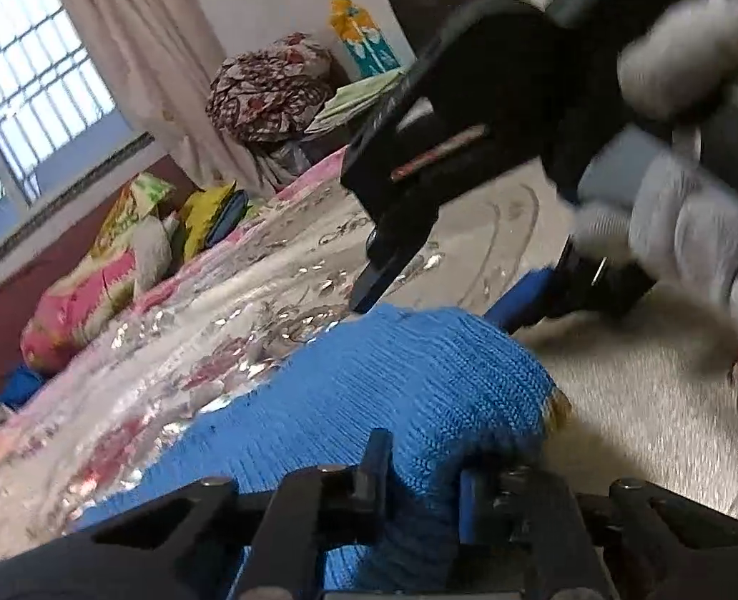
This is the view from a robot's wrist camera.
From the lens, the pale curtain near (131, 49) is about 1.89 m away.
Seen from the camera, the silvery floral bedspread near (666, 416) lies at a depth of 0.16 m.
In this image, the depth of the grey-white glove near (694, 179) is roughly 0.11 m.
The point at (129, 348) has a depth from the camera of 0.72 m.
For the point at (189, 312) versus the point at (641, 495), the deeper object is the point at (189, 312).
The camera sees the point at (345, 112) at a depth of 1.61 m.
